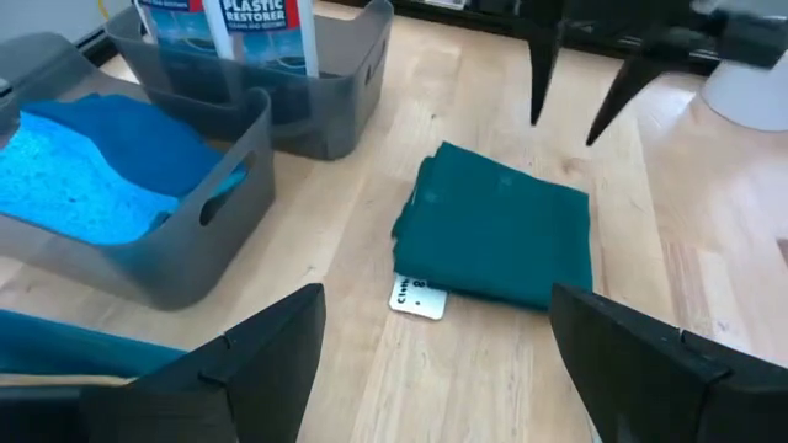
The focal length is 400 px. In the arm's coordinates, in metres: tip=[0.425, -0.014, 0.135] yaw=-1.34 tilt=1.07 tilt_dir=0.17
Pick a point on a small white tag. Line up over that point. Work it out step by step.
Small white tag: pixel (416, 299)
Spot straight below the gripper: (390, 428)
Gap right in the picture ≈ 0.016 m
Gap up in the picture ≈ 0.076 m
Picture right, in the arm's axes = (cos(yaw), sin(yaw)) = (cos(-1.34), sin(-1.34)) = (0.229, -0.973)
Picture up, in the arm's axes = (-sin(yaw), cos(yaw)) = (0.973, 0.229)
Move = gap right × picture right + gap up × picture up = 0.016 × (0.229, -0.973) + 0.076 × (0.973, 0.229) = (0.078, 0.002) m
Goal = tip + move = (0.425, -0.014) + (0.078, 0.002) = (0.503, -0.012) m
Length of the move = √(0.078² + 0.002²) = 0.078 m
Lined up before moving (within 0.02 m)? 0.078 ≥ 0.02, so no
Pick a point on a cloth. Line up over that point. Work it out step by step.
Cloth: pixel (498, 234)
Spot straight below the gripper: (390, 428)
Gap right in the picture ≈ 0.072 m
Gap up in the picture ≈ 0.121 m
Picture right, in the arm's axes = (cos(yaw), sin(yaw)) = (cos(-1.34), sin(-1.34)) = (0.229, -0.973)
Picture up, in the arm's axes = (-sin(yaw), cos(yaw)) = (0.973, 0.229)
Move = gap right × picture right + gap up × picture up = 0.072 × (0.229, -0.973) + 0.121 × (0.973, 0.229) = (0.134, -0.042) m
Goal = tip + move = (0.425, -0.014) + (0.134, -0.042) = (0.559, -0.056) m
Length of the move = √(0.134² + (-0.042)²) = 0.140 m
Lined up before moving (within 0.02 m)? 0.140 ≥ 0.02, so no
